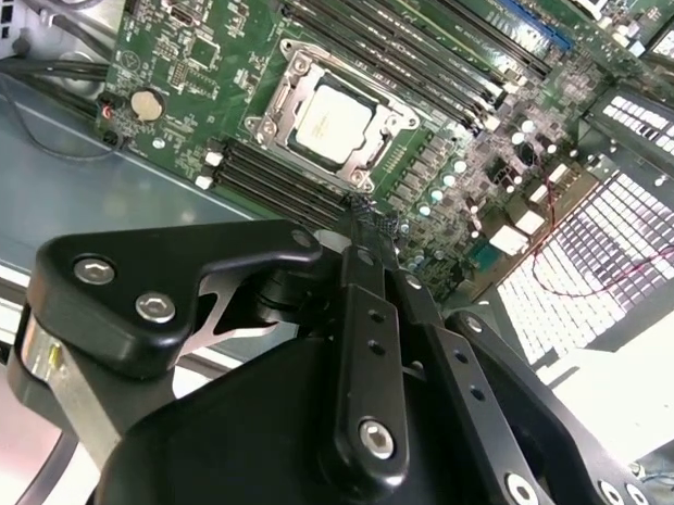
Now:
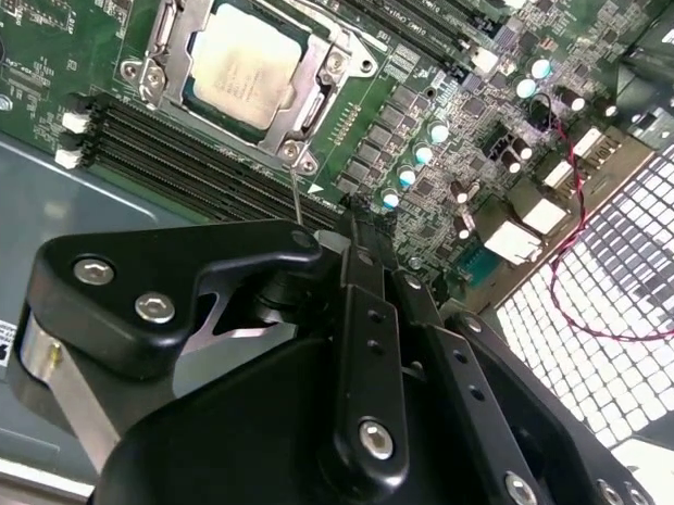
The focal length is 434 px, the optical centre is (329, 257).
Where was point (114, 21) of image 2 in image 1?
[245, 92]
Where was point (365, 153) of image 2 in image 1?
[409, 179]
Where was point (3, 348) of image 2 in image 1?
hidden
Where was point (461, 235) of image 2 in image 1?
[473, 234]
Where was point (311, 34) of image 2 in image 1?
[378, 103]
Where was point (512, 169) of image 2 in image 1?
[508, 190]
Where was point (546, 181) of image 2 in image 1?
[531, 198]
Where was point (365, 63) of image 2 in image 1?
[411, 120]
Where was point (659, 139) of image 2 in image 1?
[602, 173]
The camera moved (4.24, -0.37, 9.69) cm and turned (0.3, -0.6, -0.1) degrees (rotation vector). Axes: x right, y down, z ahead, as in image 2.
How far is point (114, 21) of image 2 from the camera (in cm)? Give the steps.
Same point in image 1: (245, 92)
Lens distortion: small
With the camera's turn undone = (245, 92) rotated by (-0.3, 0.6, 0.1) degrees = (250, 95)
Disparity in x = 250 − 114 = 136 px
Pixels from centre = 250 − 329 = -79 px
Depth = (focal length × move right − pixels from centre × move ahead) ÷ disparity = (434 × 4.24 − (-79) × 9.69) ÷ 136 = (1840.16 − (-765.51)) ÷ 136 = 2605.67 ÷ 136 = 19.2 cm
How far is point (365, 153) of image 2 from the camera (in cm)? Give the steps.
Same point in image 1: (409, 179)
Lens distortion: small
With the camera's turn undone = (409, 179) rotated by (-0.3, 0.6, 0.1) degrees = (414, 181)
Disparity in x = 414 − 365 = 49 px
Pixels from centre = 414 − 329 = 85 px
Depth = (focal length × move right − pixels from centre × move ahead) ÷ disparity = (434 × 4.24 − 85 × 9.69) ÷ 49 = (1840.16 − 823.65) ÷ 49 = 1016.51 ÷ 49 = 20.7 cm
